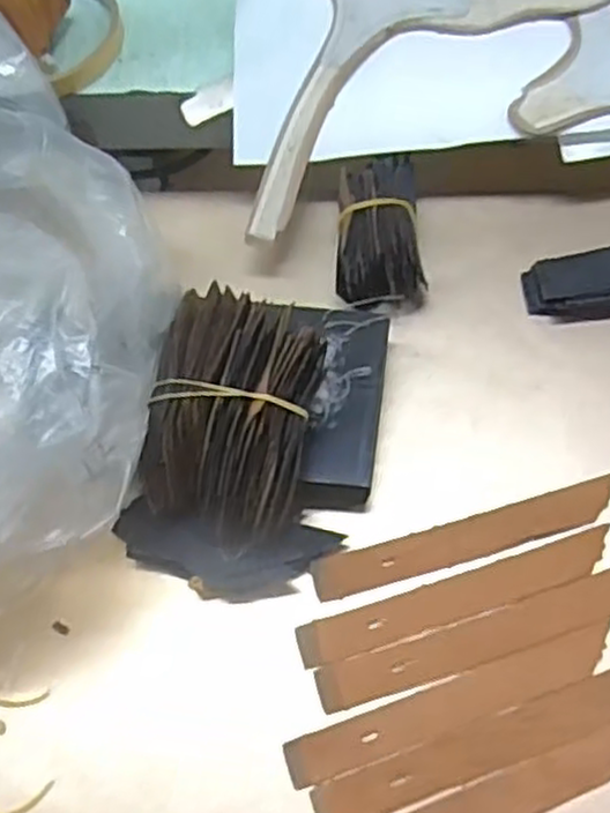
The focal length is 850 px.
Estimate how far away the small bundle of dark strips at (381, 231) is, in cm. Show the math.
Edges: (381, 156), (380, 304)
Physical size ~ 6.7 cm
Size in the image = sqrt((381 - 380)**2 + (304 - 156)**2) = 148 px
Depth = focal length * physical size / size in the image = 850 * 6.7 / 148 = 38.5 cm
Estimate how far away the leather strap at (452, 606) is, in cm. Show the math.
Edges: (298, 649), (604, 545)
Physical size ~ 12.4 cm
Size in the image = sqrt((604 - 298)**2 + (649 - 545)**2) = 323 px
Depth = focal length * physical size / size in the image = 850 * 12.4 / 323 = 32.6 cm
